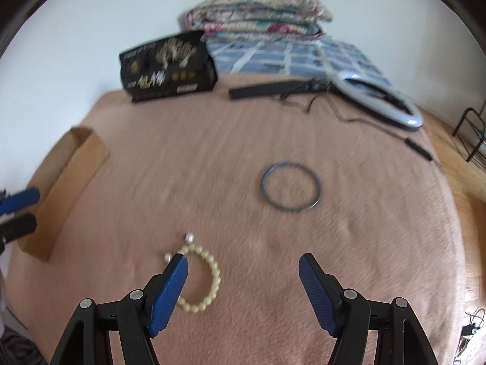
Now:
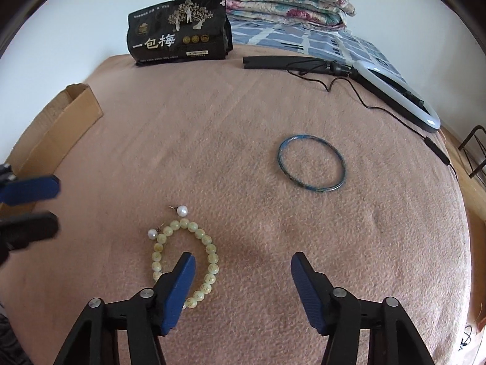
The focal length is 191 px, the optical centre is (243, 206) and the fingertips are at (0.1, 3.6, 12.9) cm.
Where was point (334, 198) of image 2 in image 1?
[311, 215]
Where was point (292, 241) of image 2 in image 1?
[276, 253]
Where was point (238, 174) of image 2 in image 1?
[230, 204]
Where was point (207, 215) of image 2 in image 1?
[209, 239]
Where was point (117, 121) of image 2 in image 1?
[124, 161]
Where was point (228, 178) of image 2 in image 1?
[223, 207]
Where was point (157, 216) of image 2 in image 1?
[170, 243]
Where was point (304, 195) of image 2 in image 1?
[284, 216]
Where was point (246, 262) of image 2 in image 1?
[241, 272]
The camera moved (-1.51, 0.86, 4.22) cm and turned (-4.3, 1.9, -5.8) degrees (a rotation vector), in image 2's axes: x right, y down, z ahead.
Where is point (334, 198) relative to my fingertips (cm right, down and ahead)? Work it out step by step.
Same point in image 1: (311, 215)
Lens distortion: too large to triangulate
Depth by eye ~ 15.3 cm
Right of the camera ~ 8.0 cm
Down from the camera ~ -0.6 cm
Offset = (right, down, depth) - fingertips = (8.0, -0.6, 15.3) - (0.1, 3.6, 12.9) = (7.9, -4.2, 2.4) cm
Would the fingertips close on that exact spot? no
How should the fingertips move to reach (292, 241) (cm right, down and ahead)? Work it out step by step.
Same point in image 1: (276, 253)
Lens distortion: small
With the camera's turn undone = (276, 253) rotated by (4.3, -1.9, 5.8) degrees = (265, 241)
Parallax in x = 265 - 292 = -27 px
Pixels from centre = 265 - 243 = 22 px
Depth = (focal length * move right - pixels from centre * move ahead) / parallax = (191 * (-1.51) - 22 * 4.22) / (-27) = (-288.41 - 92.84) / (-27) = -381.25 / (-27) = 14.1 cm
Right of the camera ~ 3.8 cm
Down from the camera ~ 2.7 cm
Offset = (right, down, depth) - fingertips = (3.8, 2.7, 14.1) - (0.1, 3.6, 12.9) = (3.7, -0.9, 1.2) cm
Would the fingertips close on that exact spot? maybe
